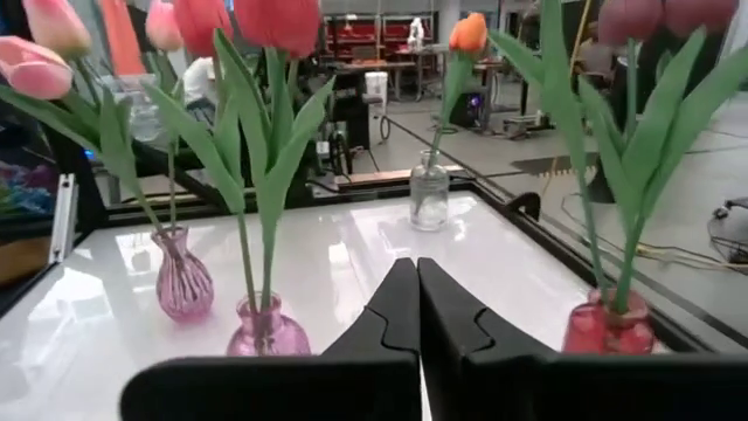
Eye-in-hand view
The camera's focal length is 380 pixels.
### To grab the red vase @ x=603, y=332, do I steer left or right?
right

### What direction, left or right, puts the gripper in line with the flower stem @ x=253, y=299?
left

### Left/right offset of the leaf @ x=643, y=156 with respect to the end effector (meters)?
0.154 m to the right

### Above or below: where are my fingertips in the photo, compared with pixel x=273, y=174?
below

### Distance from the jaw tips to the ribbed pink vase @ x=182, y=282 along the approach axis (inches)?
10.9 in

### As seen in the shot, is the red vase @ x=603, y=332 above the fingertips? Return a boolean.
false

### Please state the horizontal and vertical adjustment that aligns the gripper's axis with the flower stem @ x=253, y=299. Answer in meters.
0.100 m to the left, 0.096 m down

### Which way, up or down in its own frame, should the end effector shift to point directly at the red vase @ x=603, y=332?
down

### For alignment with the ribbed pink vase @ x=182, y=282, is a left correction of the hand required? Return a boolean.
true

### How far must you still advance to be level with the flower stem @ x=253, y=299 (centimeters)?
13.1 cm

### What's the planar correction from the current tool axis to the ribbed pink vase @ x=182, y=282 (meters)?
0.237 m to the left, 0.171 m down

